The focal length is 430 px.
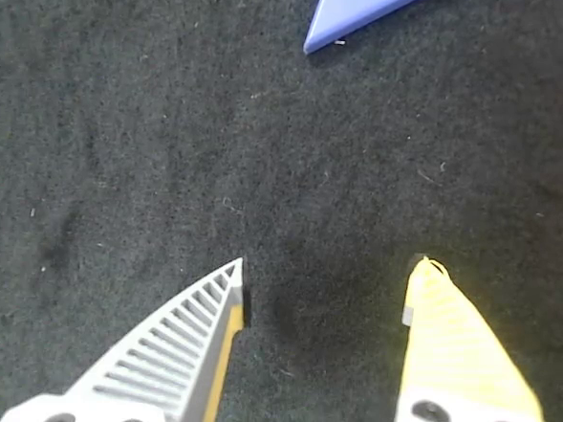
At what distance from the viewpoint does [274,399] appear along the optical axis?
0.140m

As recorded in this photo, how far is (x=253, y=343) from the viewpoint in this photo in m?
0.141

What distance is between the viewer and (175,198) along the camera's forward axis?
0.145 metres

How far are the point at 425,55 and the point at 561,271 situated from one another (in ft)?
0.259

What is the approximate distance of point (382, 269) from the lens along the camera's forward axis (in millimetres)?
138

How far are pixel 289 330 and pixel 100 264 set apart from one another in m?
0.067

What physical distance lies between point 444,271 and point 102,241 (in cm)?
11.3

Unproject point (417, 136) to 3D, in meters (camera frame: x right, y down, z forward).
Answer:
(0.043, -0.024, 0.138)

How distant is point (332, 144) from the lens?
0.461 feet

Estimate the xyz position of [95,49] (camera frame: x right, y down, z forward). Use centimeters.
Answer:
(-6.4, -5.5, 14.9)

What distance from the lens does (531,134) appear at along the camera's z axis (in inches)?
5.30

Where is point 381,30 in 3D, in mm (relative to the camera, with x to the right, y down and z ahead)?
(32, -58, 140)

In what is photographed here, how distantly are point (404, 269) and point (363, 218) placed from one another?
20 millimetres

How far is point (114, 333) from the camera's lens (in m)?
0.145

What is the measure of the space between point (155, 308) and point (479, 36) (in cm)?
13.6

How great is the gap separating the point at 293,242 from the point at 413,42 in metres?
0.075

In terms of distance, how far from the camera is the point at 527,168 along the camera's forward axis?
0.441 ft

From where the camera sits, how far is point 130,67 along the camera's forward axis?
147 mm
